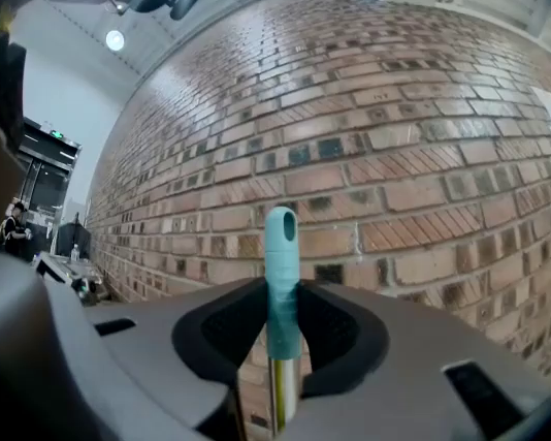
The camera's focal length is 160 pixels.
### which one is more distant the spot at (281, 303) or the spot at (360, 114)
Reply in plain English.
Comparing the spot at (281, 303) with the spot at (360, 114), the object at greater depth is the spot at (360, 114).

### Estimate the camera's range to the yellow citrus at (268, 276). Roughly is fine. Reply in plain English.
I can't see the yellow citrus here.

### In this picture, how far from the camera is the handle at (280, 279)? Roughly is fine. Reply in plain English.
The distance from the camera to the handle at (280, 279) is 0.11 m.

